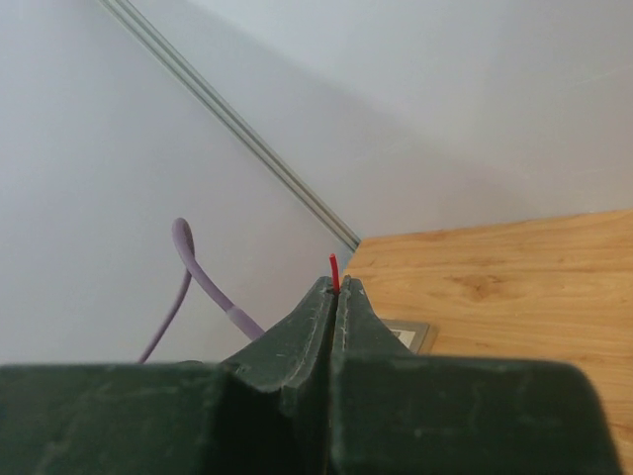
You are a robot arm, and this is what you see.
the depth at the spot at x=529, y=311? Reply in plain English.
Answer:
From the viewpoint of this photo, the spot at x=529, y=311 is 0.624 metres away.
Compute the depth of the spot at x=38, y=204 in camera coordinates. Reply in plain English.
Answer:
The spot at x=38, y=204 sits 0.782 metres from the camera.
How far off is the spot at x=336, y=243 from whoever took this picture? Reply in plain English.
Answer:
The spot at x=336, y=243 has a depth from the camera of 1.134 metres.
Find the distance between the spot at x=584, y=21 and the camera. Reply in plain English.
Answer:
The distance from the camera to the spot at x=584, y=21 is 0.459 metres.
Work out how far the spot at x=338, y=245 is from the camera's viewpoint. Reply in plain English.
Answer:
The distance from the camera to the spot at x=338, y=245 is 1.138 metres.
